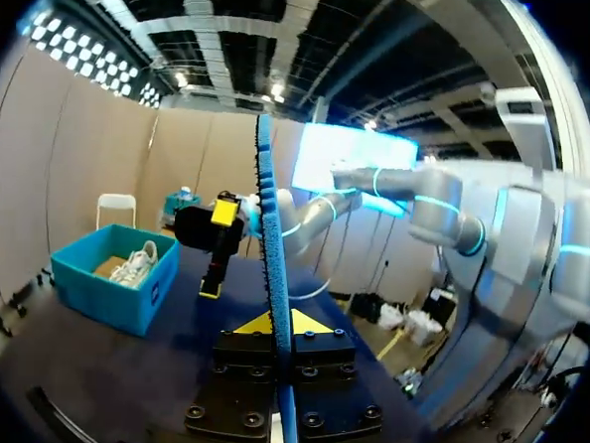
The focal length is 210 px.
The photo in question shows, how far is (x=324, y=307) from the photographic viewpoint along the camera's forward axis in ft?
2.53

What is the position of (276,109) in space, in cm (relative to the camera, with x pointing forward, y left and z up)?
(605.7, 54.8, 359.2)

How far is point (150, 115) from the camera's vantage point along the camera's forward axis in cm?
197.4

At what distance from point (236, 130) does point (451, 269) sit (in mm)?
2311

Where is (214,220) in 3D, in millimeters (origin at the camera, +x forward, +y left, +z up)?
(208, 84, 2)

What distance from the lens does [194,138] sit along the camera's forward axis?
2.14 meters

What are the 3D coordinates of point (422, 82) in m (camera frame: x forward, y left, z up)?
(3.247, -2.856, 3.081)

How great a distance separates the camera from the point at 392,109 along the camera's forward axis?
4.73 metres

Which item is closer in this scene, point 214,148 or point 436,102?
point 214,148

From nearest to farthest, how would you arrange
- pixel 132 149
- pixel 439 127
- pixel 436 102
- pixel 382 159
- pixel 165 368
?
1. pixel 165 368
2. pixel 382 159
3. pixel 132 149
4. pixel 436 102
5. pixel 439 127

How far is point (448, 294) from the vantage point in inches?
76.87

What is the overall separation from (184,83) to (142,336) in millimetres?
7266

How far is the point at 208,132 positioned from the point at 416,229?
238.8cm

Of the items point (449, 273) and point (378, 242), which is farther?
point (378, 242)

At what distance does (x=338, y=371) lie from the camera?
0.07 metres

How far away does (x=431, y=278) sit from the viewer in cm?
254.1

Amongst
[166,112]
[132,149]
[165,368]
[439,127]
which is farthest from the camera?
[439,127]

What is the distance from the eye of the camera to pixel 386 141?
1560 mm

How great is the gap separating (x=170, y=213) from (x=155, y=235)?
3.907 feet

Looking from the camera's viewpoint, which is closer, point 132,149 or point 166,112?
point 132,149

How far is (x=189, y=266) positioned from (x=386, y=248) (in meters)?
2.33

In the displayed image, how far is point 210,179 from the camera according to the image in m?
2.22

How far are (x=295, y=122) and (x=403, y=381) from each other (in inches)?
96.70
